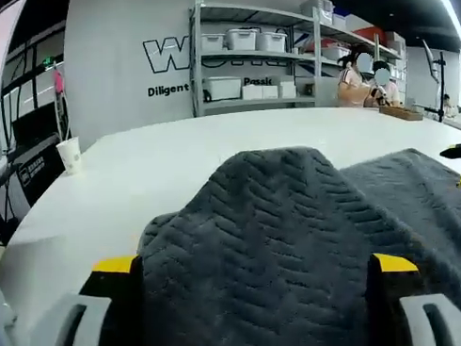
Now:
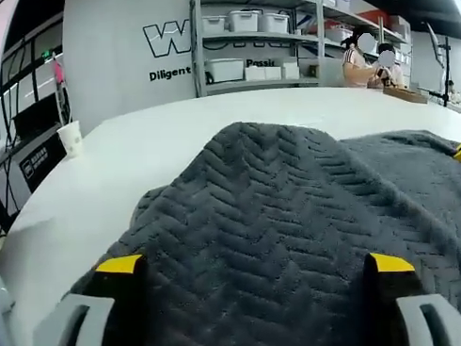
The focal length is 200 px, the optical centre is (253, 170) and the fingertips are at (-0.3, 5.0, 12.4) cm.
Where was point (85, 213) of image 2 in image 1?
[87, 232]
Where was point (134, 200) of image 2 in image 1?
[136, 222]
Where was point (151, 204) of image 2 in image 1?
[159, 233]
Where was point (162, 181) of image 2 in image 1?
[163, 204]
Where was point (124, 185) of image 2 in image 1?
[125, 203]
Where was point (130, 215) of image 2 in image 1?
[137, 239]
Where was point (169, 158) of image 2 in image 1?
[170, 178]
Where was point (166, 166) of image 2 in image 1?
[167, 187]
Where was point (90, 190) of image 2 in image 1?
[91, 210]
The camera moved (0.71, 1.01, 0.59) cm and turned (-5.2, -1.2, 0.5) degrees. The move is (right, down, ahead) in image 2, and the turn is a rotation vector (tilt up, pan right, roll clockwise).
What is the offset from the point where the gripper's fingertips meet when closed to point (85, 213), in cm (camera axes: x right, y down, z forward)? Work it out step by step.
Match in image 1: (87, 232)
Lens distortion: noticeable, but triangulation still works here
Corrected for the turn = (87, 232) rotated by (5.2, 1.2, -0.5) degrees = (98, 213)
Parallax in x = 98 - 85 = 13 px
Pixels from centre = 98 - 253 = -155 px
Depth = (focal length * move right - pixels from centre * move ahead) / parallax = (200 * 0.71 - (-155) * 0.59) / 13 = (142 - (-91.45)) / 13 = 233.45 / 13 = 18.0 cm
Right of the camera ≈ -21.1 cm
Down from the camera ≈ 5.4 cm
From the fingertips = (right, down, depth) - fingertips = (-21.1, 5.4, 18.0) - (-0.3, 5.0, 12.4) = (-20.8, 0.4, 5.6) cm
Would the fingertips close on that exact spot? no
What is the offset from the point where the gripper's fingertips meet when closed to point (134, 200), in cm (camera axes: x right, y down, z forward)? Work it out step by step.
Match in image 1: (136, 222)
Lens distortion: noticeable, but triangulation still works here
Corrected for the turn = (136, 222) rotated by (5.2, 1.2, -0.5) degrees = (144, 203)
Parallax in x = 144 - 134 = 10 px
Pixels from centre = 144 - 253 = -109 px
Depth = (focal length * move right - pixels from centre * move ahead) / parallax = (200 * 0.71 - (-109) * 0.59) / 10 = (142 - (-64.31)) / 10 = 206.31 / 10 = 20.6 cm
Right of the camera ≈ -14.2 cm
Down from the camera ≈ 3.5 cm
From the fingertips = (right, down, depth) - fingertips = (-14.2, 3.5, 20.6) - (-0.3, 5.0, 12.4) = (-13.9, -1.5, 8.2) cm
Would the fingertips close on that exact spot? no
